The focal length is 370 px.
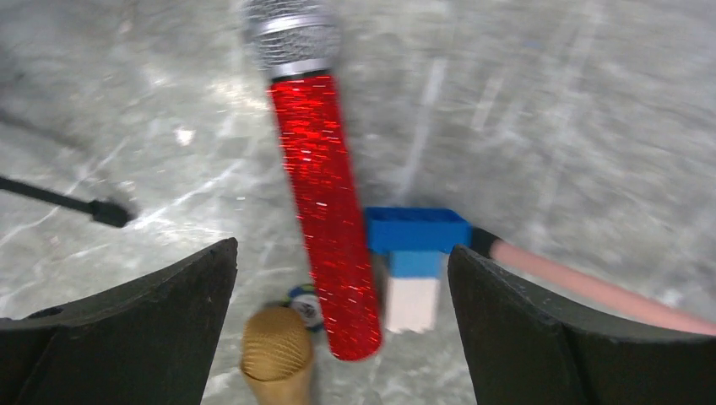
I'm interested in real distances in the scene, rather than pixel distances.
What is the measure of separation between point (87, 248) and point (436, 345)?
262mm

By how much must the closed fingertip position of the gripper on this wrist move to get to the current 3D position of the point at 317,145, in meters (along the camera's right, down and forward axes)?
(-0.016, -0.050, 0.052)

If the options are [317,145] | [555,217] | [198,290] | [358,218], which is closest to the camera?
[198,290]

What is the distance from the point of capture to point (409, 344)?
289 millimetres

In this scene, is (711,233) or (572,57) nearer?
(572,57)

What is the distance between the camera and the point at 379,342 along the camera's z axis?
24.6 centimetres

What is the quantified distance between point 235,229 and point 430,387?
0.20 meters

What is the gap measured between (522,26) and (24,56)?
302 mm

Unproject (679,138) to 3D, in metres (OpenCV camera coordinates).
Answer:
(0.246, -0.050, 0.275)

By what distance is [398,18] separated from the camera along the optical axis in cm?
22.7

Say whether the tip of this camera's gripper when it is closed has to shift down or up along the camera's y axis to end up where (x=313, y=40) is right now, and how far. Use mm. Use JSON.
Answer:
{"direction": "up", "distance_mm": 101}

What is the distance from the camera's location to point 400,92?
23.9 centimetres

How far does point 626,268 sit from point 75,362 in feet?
1.19

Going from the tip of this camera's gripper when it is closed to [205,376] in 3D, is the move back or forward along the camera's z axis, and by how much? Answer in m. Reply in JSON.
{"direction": "back", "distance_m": 0.029}

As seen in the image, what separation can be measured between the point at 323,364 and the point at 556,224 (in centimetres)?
21.1

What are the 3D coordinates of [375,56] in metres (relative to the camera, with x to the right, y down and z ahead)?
(0.012, -0.094, 0.231)

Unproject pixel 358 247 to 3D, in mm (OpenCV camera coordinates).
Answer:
(1, 26, 225)

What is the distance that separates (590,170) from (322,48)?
21.7cm

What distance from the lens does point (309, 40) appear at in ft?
0.60

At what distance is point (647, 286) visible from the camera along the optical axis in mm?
307

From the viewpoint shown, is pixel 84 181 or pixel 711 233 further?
pixel 711 233

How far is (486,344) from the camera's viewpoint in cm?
10.4

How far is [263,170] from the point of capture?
23.9 cm

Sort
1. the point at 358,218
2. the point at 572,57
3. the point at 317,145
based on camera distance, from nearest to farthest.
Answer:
the point at 317,145 → the point at 358,218 → the point at 572,57

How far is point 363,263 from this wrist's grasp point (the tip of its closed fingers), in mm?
82

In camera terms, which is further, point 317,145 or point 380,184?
point 380,184

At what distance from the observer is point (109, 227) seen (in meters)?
0.24
